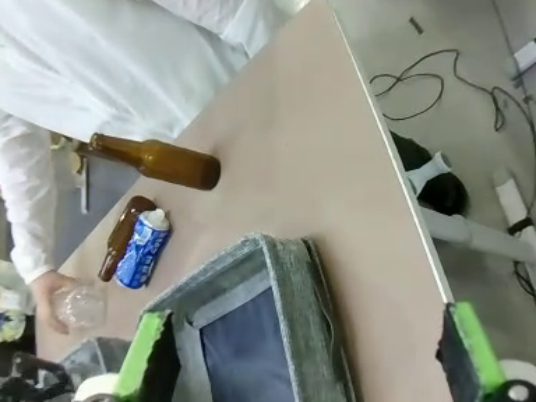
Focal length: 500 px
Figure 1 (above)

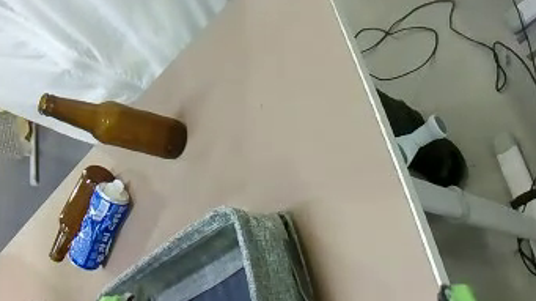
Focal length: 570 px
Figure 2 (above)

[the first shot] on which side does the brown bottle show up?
Left.

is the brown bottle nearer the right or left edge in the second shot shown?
Left.

